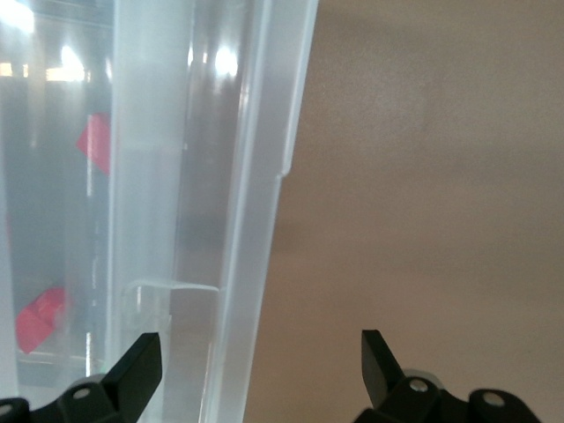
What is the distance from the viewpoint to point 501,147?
0.985ft

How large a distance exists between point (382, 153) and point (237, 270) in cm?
17.3

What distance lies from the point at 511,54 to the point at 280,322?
1.023 feet

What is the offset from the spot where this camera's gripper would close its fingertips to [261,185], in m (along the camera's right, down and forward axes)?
(-0.001, -0.074, 0.015)

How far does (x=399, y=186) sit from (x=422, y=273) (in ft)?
0.307

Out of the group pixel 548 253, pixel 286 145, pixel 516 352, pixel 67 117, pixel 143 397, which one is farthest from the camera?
pixel 516 352

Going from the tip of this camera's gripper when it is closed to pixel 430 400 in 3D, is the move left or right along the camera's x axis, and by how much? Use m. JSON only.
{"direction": "right", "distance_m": 0.053}

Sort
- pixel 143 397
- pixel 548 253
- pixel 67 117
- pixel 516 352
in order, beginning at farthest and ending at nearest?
1. pixel 516 352
2. pixel 548 253
3. pixel 67 117
4. pixel 143 397

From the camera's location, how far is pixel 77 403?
0.099 metres

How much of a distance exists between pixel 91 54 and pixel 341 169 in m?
0.215

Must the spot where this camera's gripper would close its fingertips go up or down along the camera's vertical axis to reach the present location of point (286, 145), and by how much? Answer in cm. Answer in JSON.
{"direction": "up", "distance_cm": 9.4}

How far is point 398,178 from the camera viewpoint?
304 mm

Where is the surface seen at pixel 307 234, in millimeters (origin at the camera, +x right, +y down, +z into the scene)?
(22, 20, 314)

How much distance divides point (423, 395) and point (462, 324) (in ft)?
0.986

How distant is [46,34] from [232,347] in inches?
10.15

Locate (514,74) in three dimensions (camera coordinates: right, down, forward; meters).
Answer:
(0.192, -0.116, 0.282)

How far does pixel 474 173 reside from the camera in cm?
30.6

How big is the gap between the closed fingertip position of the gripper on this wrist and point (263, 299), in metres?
0.168

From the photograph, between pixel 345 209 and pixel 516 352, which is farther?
pixel 516 352

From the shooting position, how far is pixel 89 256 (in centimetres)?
29.0

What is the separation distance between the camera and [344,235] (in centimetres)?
31.7

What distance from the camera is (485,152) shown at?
0.301 metres

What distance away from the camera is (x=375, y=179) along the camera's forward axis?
30.3cm

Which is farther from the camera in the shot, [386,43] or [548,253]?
[548,253]

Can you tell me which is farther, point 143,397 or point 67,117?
point 67,117

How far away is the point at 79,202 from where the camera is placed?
278mm

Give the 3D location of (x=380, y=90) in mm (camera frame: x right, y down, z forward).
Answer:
(79, -101, 280)
